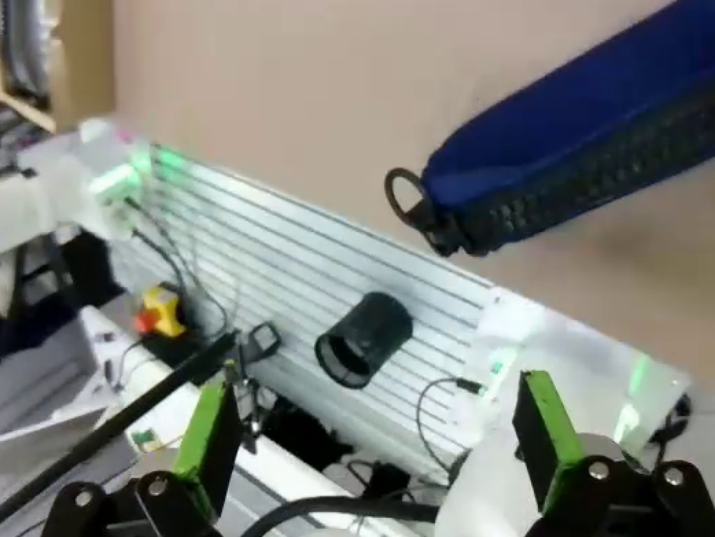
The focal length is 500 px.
I'm checking: the point at 163,519 further than 0.2 meters from the camera?
Answer:
no
Of the point at 623,221 and the point at 341,246, which is a longer way from the camera? Answer in a sentence.
Answer:
It's the point at 341,246.
Which has the lower depth value, the point at 666,346 or the point at 95,423? Answer in a sentence.
Answer:
The point at 666,346 is the nearer one.
i need the depth for the point at 574,492
Answer in a sentence.
Answer:
Its depth is about 0.089 meters.
How far does the point at 191,519 lie from the point of view of this shot? Tell me briefly.
Answer:
About 0.087 meters from the camera.
